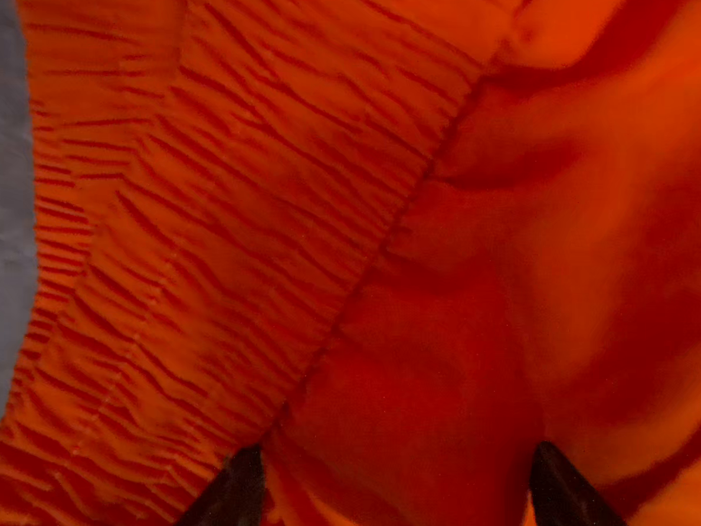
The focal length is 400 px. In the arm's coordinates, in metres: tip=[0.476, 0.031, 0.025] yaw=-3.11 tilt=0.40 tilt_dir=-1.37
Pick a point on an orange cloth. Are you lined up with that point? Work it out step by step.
Orange cloth: at (631, 250)
Going straight down, the gripper lands at: (394, 454)
Gap right in the picture ≈ 0.054 m
Gap up in the picture ≈ 0.048 m
Picture right, in the arm's axes = (cos(yaw), sin(yaw)) = (cos(-3.11), sin(-3.11)) = (-1.000, -0.032)
Picture up, in the arm's axes = (-sin(yaw), cos(yaw)) = (0.032, -1.000)
Move = gap right * picture right + gap up * picture up = 0.054 * (-1.000, -0.032) + 0.048 * (0.032, -1.000) = (-0.052, -0.050) m
Target = tip + move = (0.476, 0.031) + (-0.052, -0.050) = (0.424, -0.019) m
Distance to move = sqrt((-0.052)^2 + (-0.050)^2) = 0.072 m
Lined up (within 0.02 m)? 0.072 >= 0.02, so no
